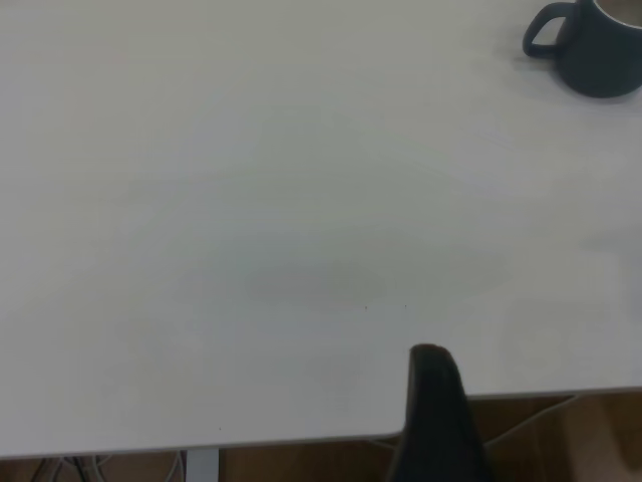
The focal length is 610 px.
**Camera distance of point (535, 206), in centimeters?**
51.8 cm.

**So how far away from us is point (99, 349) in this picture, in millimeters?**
About 464 mm.

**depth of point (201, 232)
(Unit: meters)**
I'd say 0.506 m.

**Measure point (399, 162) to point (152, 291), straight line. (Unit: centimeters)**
Somewhere around 23.4 cm.

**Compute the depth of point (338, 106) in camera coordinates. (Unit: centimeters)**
That's 56.2 cm.

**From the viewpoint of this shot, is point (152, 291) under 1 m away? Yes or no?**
yes

